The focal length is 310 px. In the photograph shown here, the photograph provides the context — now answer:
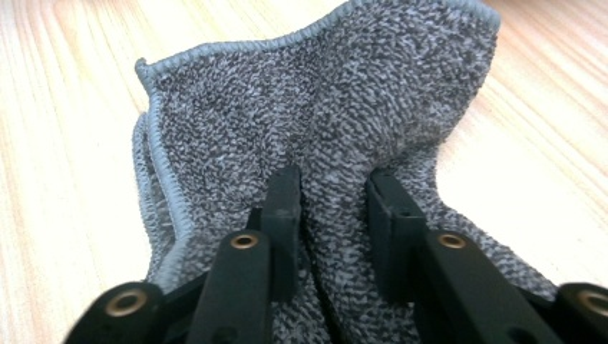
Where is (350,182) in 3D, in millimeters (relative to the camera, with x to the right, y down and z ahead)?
(13, 3, 87)

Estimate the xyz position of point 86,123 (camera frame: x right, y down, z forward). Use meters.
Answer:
(-0.091, -0.020, 0.130)

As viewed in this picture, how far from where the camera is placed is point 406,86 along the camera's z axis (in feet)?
0.29

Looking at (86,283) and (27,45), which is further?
(27,45)

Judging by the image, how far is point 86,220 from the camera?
0.374ft

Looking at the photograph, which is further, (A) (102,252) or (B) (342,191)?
(A) (102,252)

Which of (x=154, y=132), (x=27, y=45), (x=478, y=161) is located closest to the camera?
(x=154, y=132)

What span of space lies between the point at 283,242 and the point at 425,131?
0.180ft

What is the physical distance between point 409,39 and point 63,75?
14.9 cm

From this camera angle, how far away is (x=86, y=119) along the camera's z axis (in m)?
0.13

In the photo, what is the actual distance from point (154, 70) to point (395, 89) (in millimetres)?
86

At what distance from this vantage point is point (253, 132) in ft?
0.36

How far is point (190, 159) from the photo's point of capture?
0.10m

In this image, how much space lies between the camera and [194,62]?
0.12 metres

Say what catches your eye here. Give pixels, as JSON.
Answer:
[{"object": "cloth", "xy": [323, 108]}]

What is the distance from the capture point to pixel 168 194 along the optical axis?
95mm

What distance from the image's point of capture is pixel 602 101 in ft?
0.45

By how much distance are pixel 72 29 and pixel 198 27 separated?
62 millimetres
